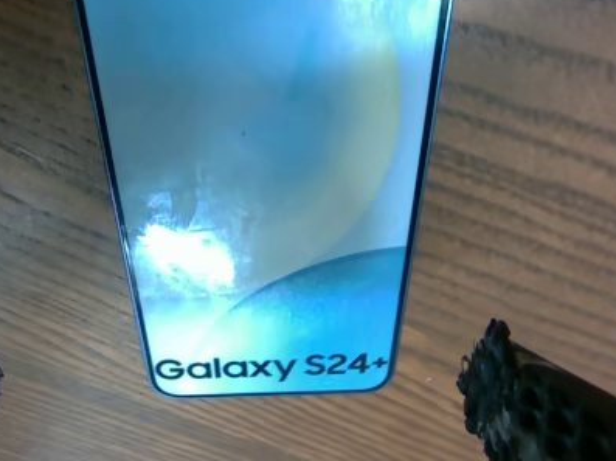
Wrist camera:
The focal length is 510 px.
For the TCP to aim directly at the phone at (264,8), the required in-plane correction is 0.6cm right and 5.9cm up.
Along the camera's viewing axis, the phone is 10.0cm out.
